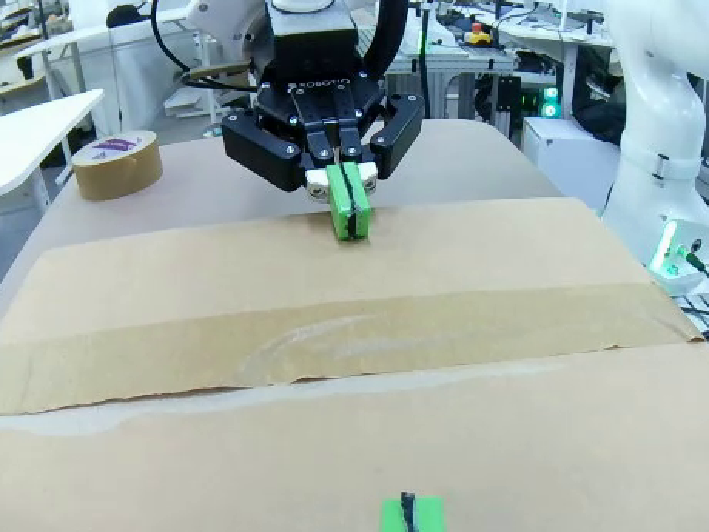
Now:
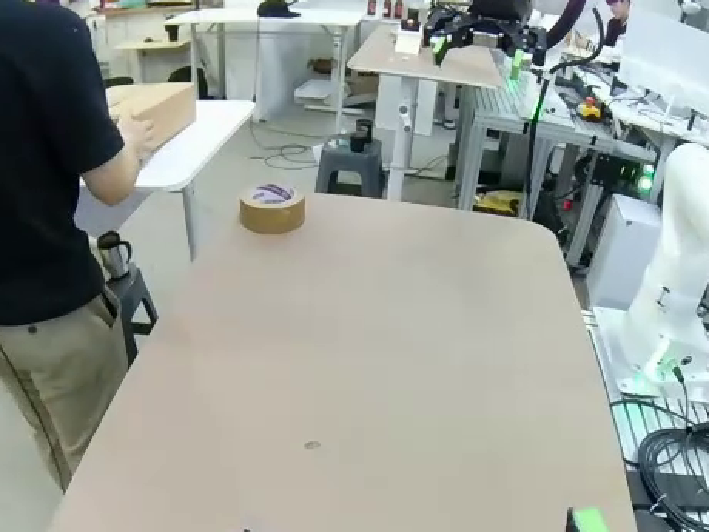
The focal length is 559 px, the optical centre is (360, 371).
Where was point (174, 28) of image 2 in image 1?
[27, 63]
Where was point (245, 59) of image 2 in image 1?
[105, 79]
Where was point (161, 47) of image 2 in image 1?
[17, 87]
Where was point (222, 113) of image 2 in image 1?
[67, 106]
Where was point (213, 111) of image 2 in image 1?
[56, 107]
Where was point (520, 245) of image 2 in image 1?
[456, 143]
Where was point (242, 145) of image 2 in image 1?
hidden
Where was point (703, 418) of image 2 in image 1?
out of view
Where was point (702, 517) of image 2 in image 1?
out of view
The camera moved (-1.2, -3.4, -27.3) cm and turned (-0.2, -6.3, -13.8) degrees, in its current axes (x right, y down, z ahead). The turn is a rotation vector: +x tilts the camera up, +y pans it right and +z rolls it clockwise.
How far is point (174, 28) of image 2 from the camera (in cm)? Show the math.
In image 1: (27, 63)
Lens distortion: too large to triangulate
Depth ≈ 337.2 cm
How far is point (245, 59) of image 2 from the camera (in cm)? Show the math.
In image 1: (105, 79)
Lens distortion: too large to triangulate
Depth ≈ 326.7 cm
